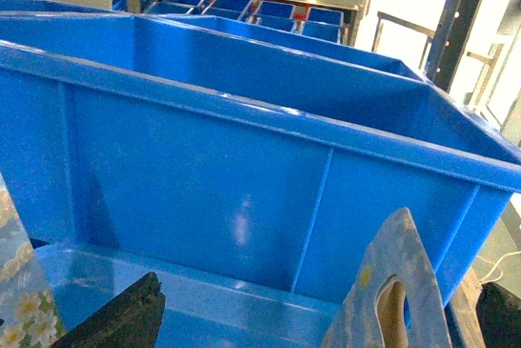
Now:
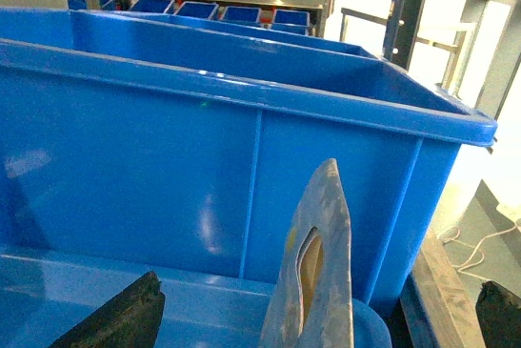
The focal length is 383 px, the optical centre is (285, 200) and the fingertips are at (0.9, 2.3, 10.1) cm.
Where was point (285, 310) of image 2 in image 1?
[364, 344]
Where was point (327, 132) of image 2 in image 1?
[390, 170]
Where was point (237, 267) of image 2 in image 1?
[290, 281]
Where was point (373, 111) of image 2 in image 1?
[437, 157]
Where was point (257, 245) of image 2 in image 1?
[312, 262]
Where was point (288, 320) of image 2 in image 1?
out of view
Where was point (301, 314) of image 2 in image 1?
out of view
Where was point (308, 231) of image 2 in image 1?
[387, 276]
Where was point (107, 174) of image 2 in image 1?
[176, 187]
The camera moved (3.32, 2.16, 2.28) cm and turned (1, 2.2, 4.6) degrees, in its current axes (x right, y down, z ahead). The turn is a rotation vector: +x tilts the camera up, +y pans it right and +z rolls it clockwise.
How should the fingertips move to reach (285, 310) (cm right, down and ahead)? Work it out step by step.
In image 1: (364, 344)
Lens distortion: small
With the camera's turn undone = (364, 344) rotated by (-1, -2.2, -4.6) degrees = (361, 344)
Shift in x = 361 - 285 = 76 px
Pixels from centre = 361 - 285 = 76 px
Depth = (focal length * move right - pixels from centre * move ahead) / shift = (383 * 3.32 - 76 * 2.28) / 76 = (1271.56 - 173.28) / 76 = 1098.28 / 76 = 14.5 cm
Right of the camera = (x - centre x) * depth / focal length = (285 - 285) * 14.5 / 383 = 0.0 cm
Down from the camera = (y - centre y) * depth / focal length = (310 - 200) * 14.5 / 383 = 4.2 cm
Offset = (right, down, depth) - fingertips = (0.0, 4.2, 14.5) - (0.9, 2.3, 10.1) = (-0.9, 1.9, 4.4) cm
Between the fingers? no
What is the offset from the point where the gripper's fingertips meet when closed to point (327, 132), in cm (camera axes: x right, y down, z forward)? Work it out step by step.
In image 1: (390, 170)
Lens distortion: small
With the camera's turn undone = (390, 170) rotated by (-1, -2.2, -4.6) degrees = (372, 169)
Shift in x = 372 - 327 = 45 px
Pixels from centre = 372 - 285 = 87 px
Depth = (focal length * move right - pixels from centre * move ahead) / shift = (383 * 3.32 - 87 * 2.28) / 45 = (1271.56 - 198.36) / 45 = 1073.2 / 45 = 23.8 cm
Right of the camera = (x - centre x) * depth / focal length = (327 - 285) * 23.8 / 383 = 2.6 cm
Down from the camera = (y - centre y) * depth / focal length = (132 - 200) * 23.8 / 383 = -4.2 cm
Offset = (right, down, depth) - fingertips = (2.6, -4.2, 23.8) - (0.9, 2.3, 10.1) = (1.7, -6.5, 13.7) cm
Between the fingers? no
